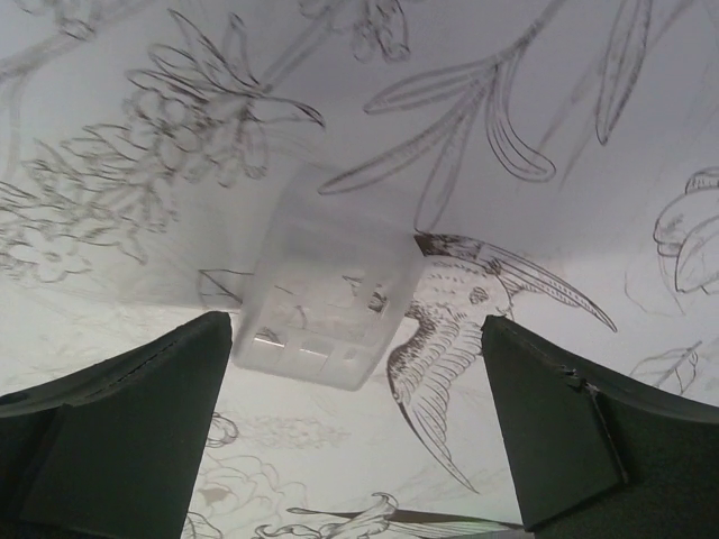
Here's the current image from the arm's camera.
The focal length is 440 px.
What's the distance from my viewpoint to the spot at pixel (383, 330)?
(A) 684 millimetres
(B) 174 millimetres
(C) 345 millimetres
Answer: B
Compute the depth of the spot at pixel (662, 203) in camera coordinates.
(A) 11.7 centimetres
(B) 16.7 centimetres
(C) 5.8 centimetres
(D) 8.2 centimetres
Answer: B
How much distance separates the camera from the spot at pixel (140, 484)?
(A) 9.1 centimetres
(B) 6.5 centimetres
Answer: A
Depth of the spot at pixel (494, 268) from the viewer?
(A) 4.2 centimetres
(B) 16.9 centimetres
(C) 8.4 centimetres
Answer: B
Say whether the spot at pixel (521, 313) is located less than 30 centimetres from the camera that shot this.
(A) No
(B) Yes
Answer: B
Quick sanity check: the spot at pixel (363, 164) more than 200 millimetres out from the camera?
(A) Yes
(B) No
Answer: B
